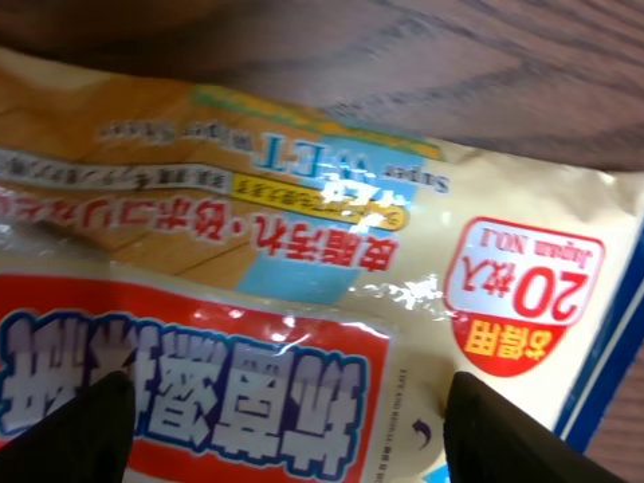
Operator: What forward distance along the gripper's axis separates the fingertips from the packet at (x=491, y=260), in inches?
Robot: 0.6 in
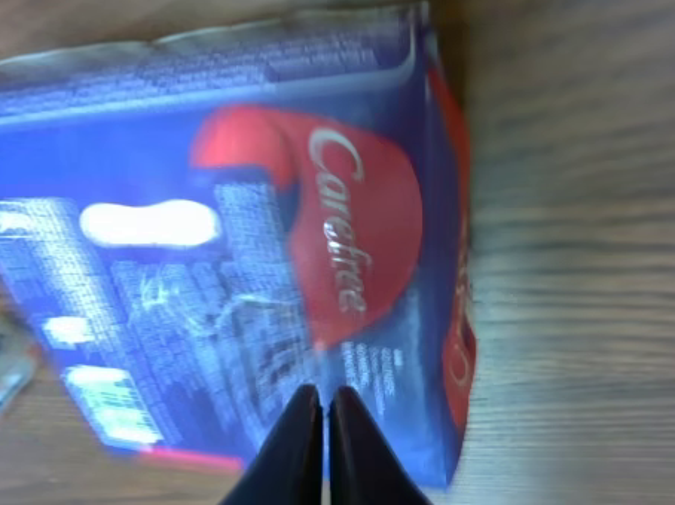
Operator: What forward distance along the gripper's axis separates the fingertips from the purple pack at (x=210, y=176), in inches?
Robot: 0.7 in
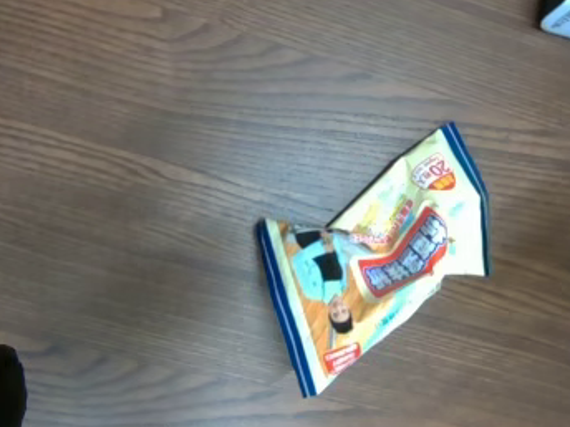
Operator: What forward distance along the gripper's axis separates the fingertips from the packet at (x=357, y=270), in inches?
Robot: 11.0 in
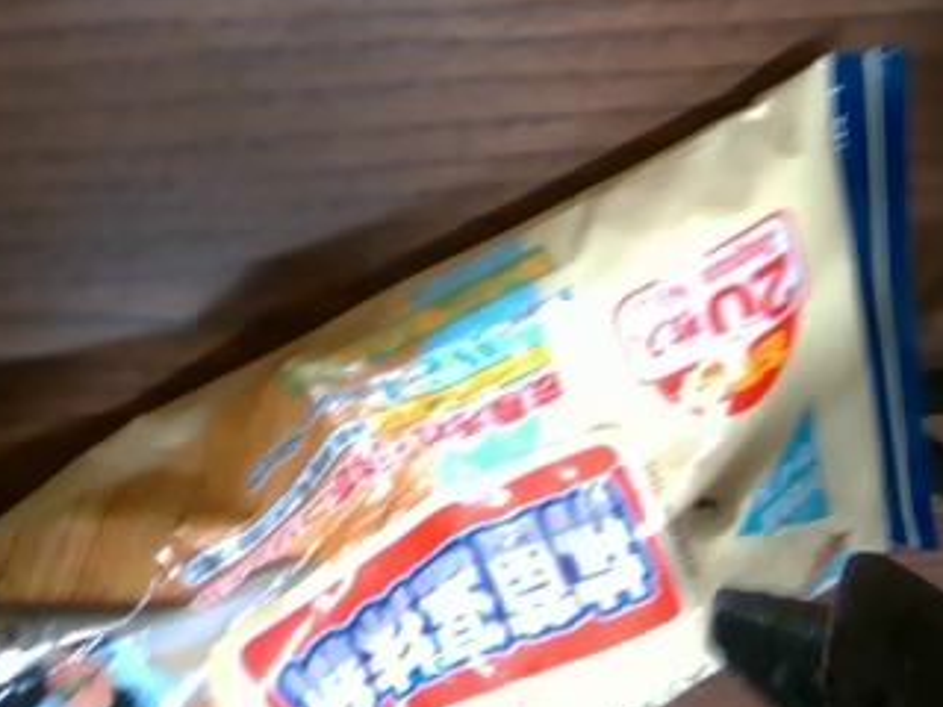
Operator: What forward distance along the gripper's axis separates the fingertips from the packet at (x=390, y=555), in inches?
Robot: 2.9 in
